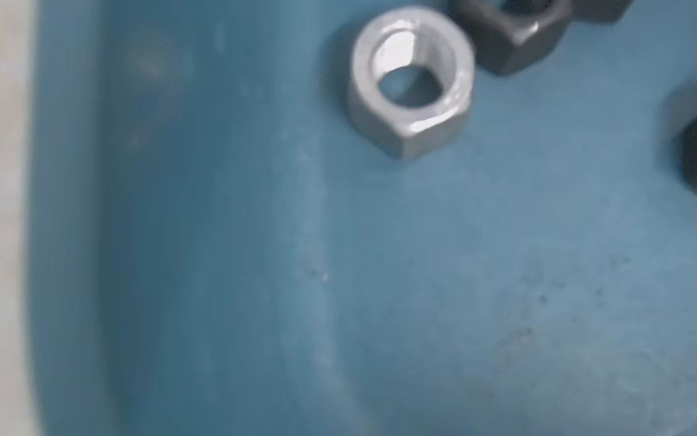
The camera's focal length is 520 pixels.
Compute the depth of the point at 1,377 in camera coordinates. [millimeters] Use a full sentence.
The point at 1,377 has a depth from the camera of 101 mm.
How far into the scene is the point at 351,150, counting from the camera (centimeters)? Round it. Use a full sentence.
The range from the camera to the point at 351,150 is 11 cm.
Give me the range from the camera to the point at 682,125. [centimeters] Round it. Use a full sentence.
Looking through the camera, the point at 682,125 is about 11 cm away.
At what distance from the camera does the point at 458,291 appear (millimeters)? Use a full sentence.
The estimated depth of the point at 458,291 from the camera is 101 mm.
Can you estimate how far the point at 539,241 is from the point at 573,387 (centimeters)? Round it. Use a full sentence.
The estimated distance from the point at 539,241 to the point at 573,387 is 3 cm.
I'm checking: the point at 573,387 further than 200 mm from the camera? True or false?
False.
